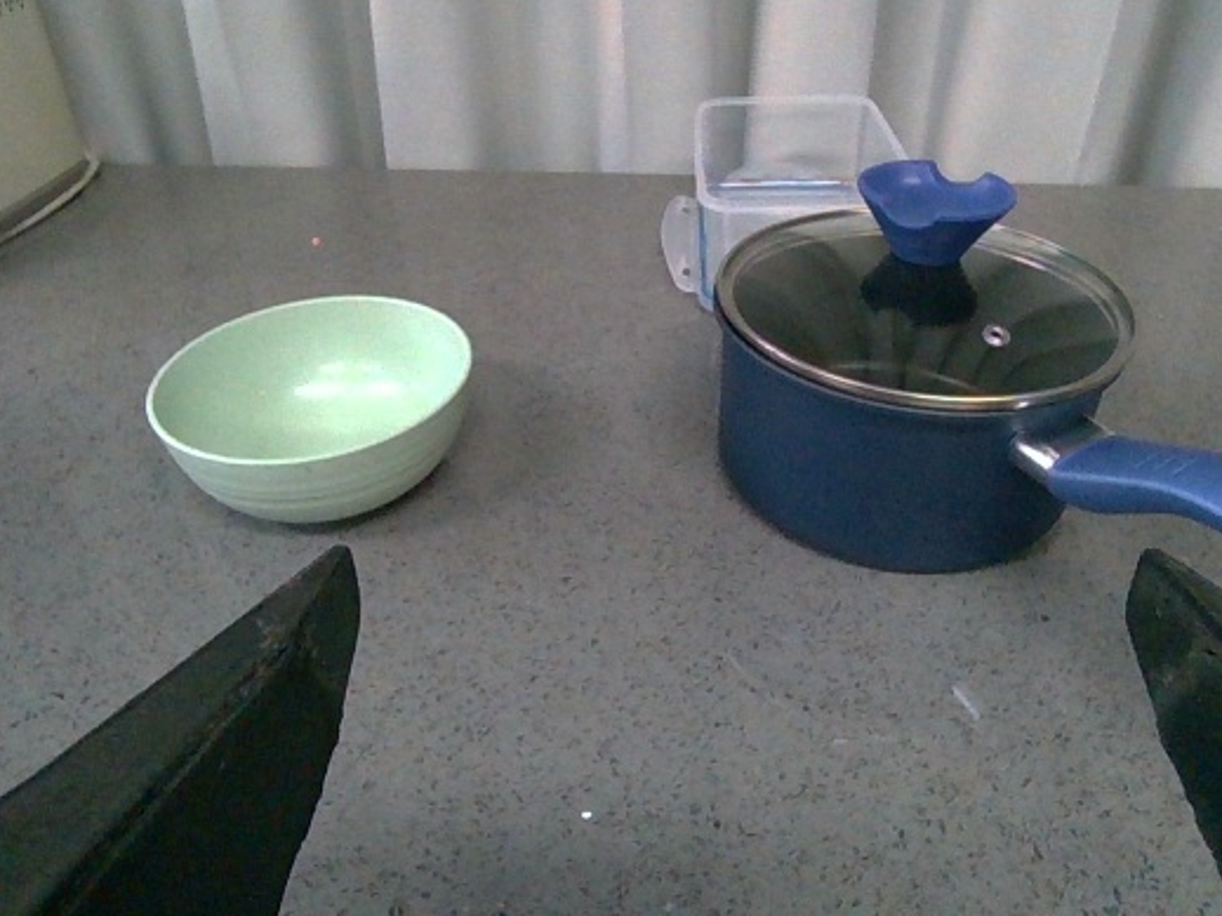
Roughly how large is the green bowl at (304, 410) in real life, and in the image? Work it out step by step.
Actual span ~ 12.5 cm
Opposite edges: (147, 409), (462, 409)
Span in the image = 462 - 147 = 315 px
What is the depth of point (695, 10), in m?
0.69
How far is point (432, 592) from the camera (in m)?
0.36
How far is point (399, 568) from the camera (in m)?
0.37
